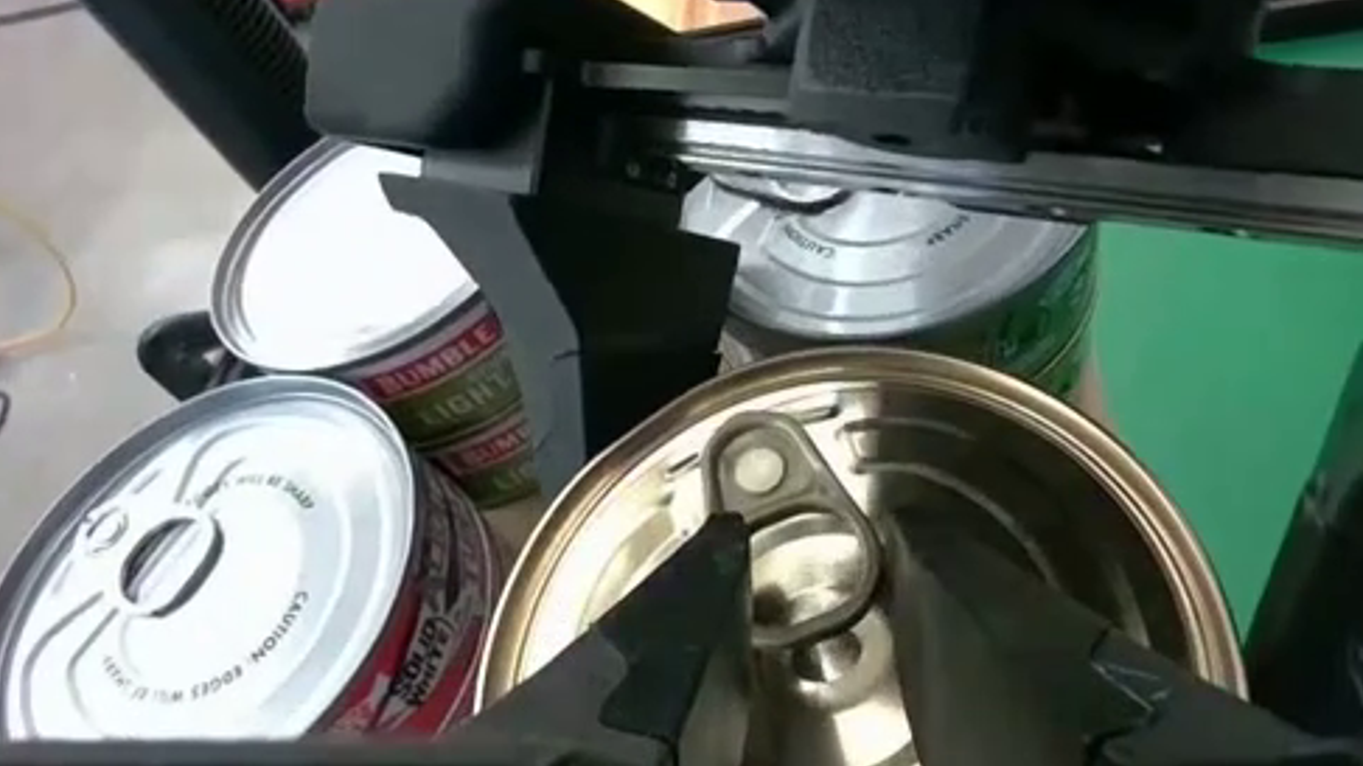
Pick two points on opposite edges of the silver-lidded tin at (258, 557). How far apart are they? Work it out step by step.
True size ≈ 7.9 cm
Opposite edges: (13, 564), (487, 551)
Size in pixels = √((487 - 13)² + (564 - 551)²) = 474 px
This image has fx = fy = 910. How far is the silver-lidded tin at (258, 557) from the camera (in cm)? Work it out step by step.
Distance from the camera = focal length × true size / size in pixels = 910 × 7.9 / 474 = 15.2 cm
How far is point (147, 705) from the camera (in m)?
0.13
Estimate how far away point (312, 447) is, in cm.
15.3
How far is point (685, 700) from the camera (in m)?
0.06
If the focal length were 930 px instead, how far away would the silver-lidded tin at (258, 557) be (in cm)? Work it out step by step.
Distance from the camera = focal length × true size / size in pixels = 930 × 7.9 / 474 = 15.5 cm
